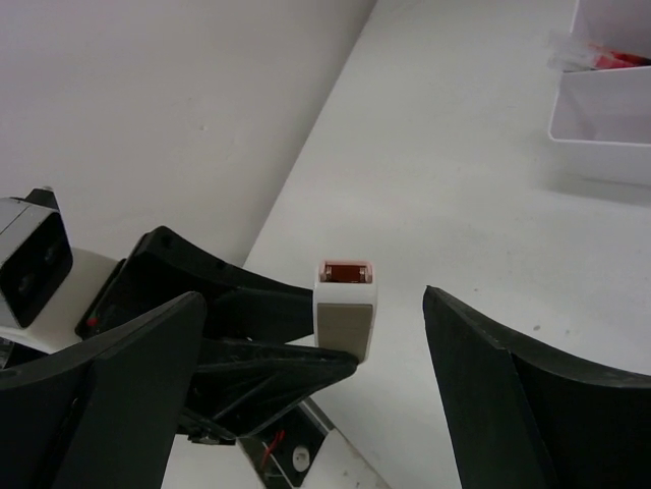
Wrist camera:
Along the camera's viewing axis, the spot at 428,471 is 37.7 centimetres out.
The direct distance between the spot at 452,108 and the spot at 579,18 works out to 21.4 centimetres.
The spot at 170,194 appears at a camera distance of 70.5 centimetres.
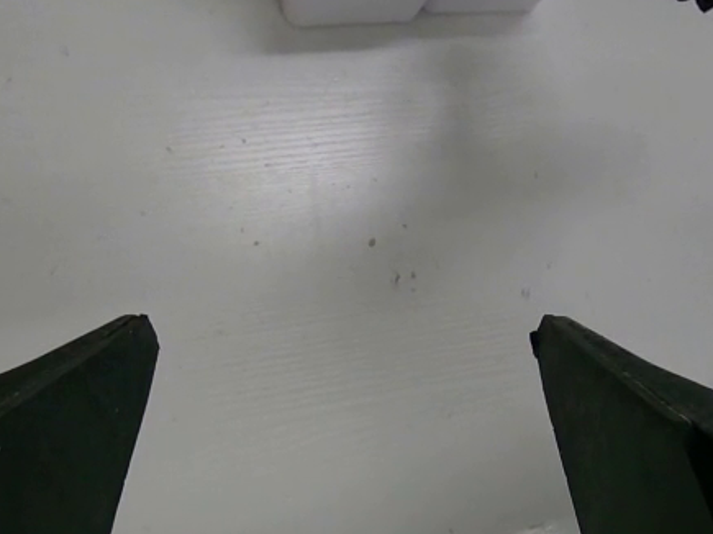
Along the camera's viewing axis, the spot at 231,257 is 37.3 centimetres out.
The direct distance between the spot at 231,257 and the spot at 676,390 works out to 30.4 centimetres.
The spot at 267,264 appears at a camera distance of 37.8 centimetres.
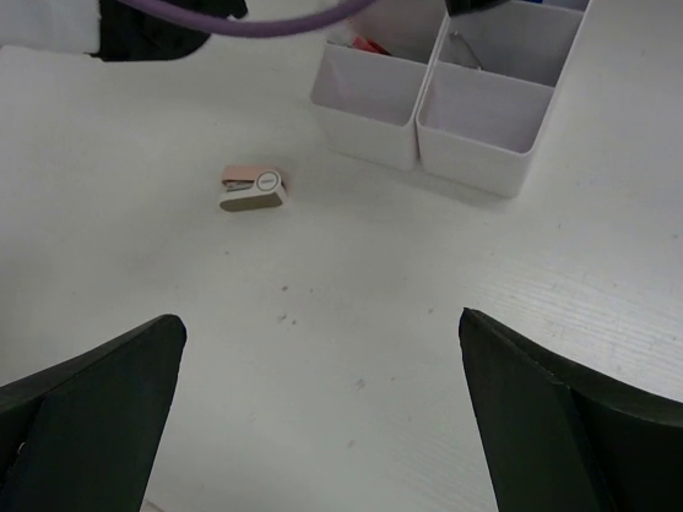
Along the camera's viewing axis, the spot at 280,208 is 46.5 centimetres out.
The direct distance between the spot at 559,474 and the spot at 643,381 works out to 33.2 centimetres.
The spot at 449,304 appears at a camera distance of 40.2 centimetres.
